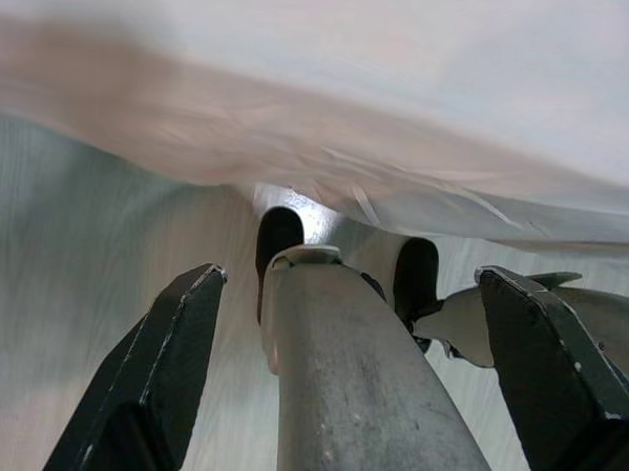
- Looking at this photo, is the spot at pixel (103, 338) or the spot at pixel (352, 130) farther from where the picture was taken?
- the spot at pixel (103, 338)
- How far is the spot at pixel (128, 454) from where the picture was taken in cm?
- 7cm
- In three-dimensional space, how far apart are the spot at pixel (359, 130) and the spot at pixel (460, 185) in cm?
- 7cm
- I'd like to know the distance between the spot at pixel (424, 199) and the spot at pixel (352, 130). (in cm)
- 9cm
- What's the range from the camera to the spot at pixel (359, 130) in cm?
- 19cm
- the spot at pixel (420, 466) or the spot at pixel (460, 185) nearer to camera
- the spot at pixel (420, 466)
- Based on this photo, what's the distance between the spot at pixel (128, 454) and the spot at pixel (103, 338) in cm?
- 58cm
